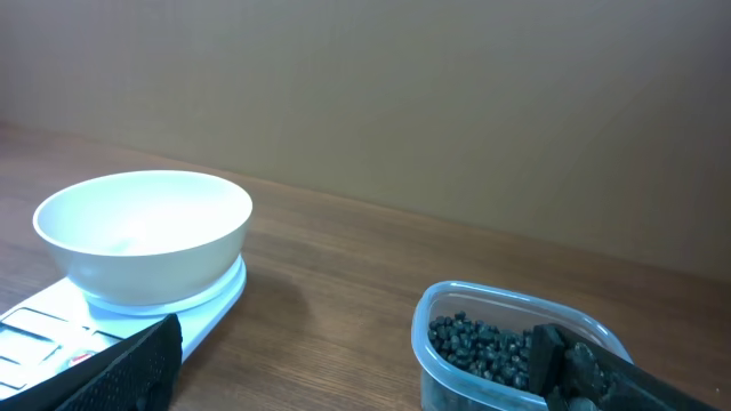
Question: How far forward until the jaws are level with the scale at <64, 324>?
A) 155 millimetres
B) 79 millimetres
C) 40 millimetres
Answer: A

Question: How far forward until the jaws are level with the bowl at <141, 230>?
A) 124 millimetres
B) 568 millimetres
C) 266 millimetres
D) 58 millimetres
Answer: C

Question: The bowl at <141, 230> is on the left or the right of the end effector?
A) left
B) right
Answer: A

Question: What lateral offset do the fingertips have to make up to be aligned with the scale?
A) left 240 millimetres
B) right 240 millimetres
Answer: A

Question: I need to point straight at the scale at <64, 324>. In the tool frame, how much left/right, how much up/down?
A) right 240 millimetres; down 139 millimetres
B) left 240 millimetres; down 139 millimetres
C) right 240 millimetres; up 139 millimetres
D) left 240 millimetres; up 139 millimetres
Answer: B

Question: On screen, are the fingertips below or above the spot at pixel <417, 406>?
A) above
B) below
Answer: A

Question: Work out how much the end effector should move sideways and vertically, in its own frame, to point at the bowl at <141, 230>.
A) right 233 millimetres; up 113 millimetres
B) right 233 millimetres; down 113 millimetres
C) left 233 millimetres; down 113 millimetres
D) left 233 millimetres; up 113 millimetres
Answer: C

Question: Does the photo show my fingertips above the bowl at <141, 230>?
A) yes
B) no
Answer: B

